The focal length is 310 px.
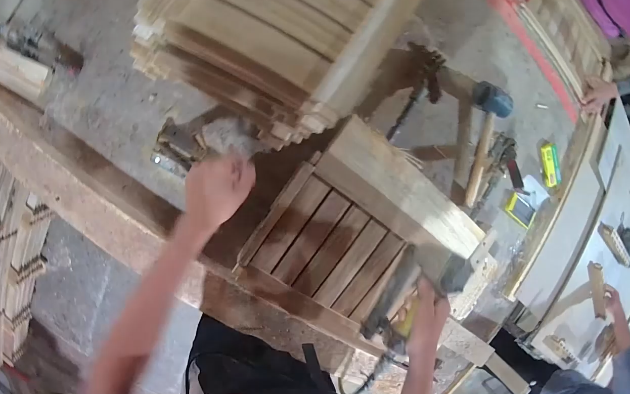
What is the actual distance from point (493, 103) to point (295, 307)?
64.8cm

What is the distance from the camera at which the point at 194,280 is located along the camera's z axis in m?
0.542

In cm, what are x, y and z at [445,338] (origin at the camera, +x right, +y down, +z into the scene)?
(34.0, 35.9, 69.5)

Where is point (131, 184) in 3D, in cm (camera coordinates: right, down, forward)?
(-36.1, -3.2, 54.0)

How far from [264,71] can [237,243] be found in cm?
36.8

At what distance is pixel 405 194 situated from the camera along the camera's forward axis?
621 mm

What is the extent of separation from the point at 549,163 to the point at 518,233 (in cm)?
23.2

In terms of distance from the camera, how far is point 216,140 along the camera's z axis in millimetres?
564

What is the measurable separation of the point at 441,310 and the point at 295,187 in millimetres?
332

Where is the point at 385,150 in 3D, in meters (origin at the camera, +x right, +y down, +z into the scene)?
(0.134, -0.091, 0.586)

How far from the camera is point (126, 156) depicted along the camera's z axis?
0.532 m

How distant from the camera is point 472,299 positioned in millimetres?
718

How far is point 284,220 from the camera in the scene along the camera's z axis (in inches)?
23.06

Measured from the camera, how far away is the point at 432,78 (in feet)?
1.871

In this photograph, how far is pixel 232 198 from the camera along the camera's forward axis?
41.9cm

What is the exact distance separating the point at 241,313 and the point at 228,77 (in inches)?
16.99

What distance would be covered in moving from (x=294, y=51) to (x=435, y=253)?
0.356m

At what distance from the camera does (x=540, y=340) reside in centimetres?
79.0
